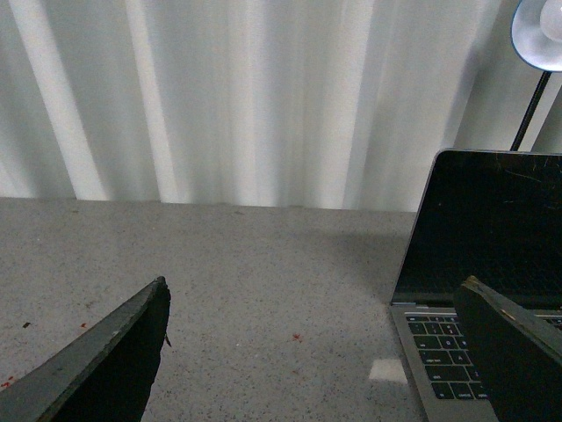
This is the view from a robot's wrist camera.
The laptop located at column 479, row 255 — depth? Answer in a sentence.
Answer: Along the camera's viewing axis, the laptop located at column 479, row 255 is 38.8 cm out.
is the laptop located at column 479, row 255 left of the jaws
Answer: No
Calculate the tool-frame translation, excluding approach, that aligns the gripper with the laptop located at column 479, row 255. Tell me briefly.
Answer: You'd move 21.3 cm right and 16.2 cm down.
